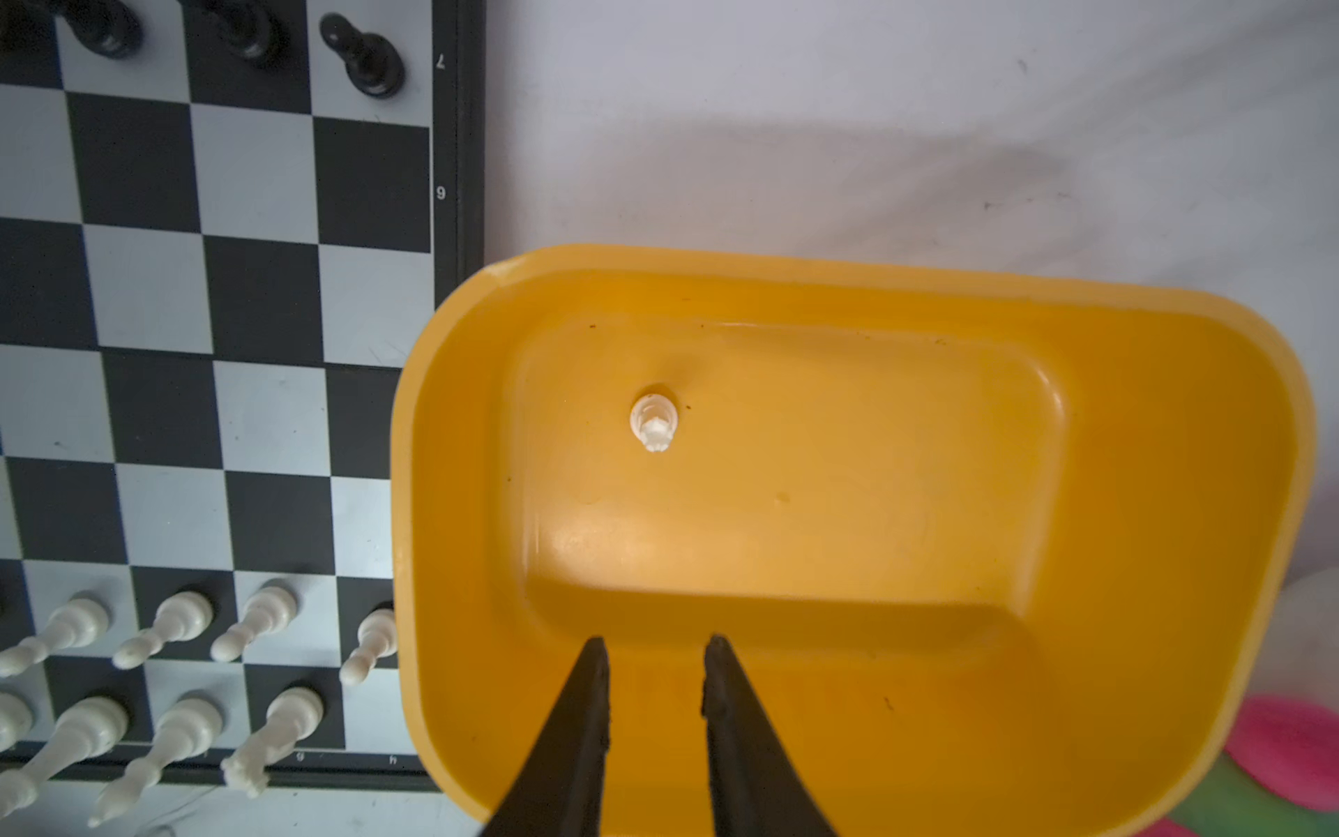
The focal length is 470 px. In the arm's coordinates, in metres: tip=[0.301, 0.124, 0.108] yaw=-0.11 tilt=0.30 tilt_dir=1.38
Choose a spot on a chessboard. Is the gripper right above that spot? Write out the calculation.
Chessboard: at (253, 290)
Going straight down, the gripper lands at: (641, 491)
Gap right in the picture ≈ -0.125 m
Gap up in the picture ≈ 0.073 m
Picture right, in the arm's axes = (cos(yaw), sin(yaw)) = (cos(-0.11), sin(-0.11)) = (0.994, -0.110)
Picture up, in the arm's axes = (-sin(yaw), cos(yaw)) = (0.110, 0.994)
Move = gap right × picture right + gap up × picture up = -0.125 × (0.994, -0.110) + 0.073 × (0.110, 0.994) = (-0.116, 0.086) m
Goal = tip + move = (0.301, 0.124) + (-0.116, 0.086) = (0.185, 0.210) m
Distance to move = √((-0.116)² + 0.086²) = 0.144 m
Lined up (within 0.02 m)? 0.144 ≥ 0.02, so no
